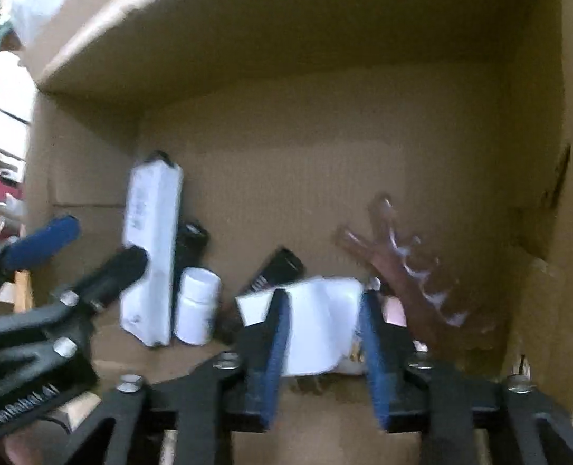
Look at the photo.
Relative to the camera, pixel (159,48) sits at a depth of 5.4 inches.
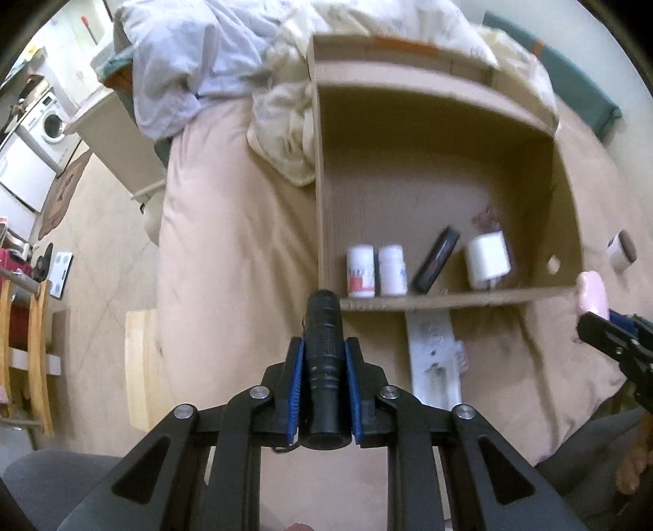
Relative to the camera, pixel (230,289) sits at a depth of 10.2 inches.
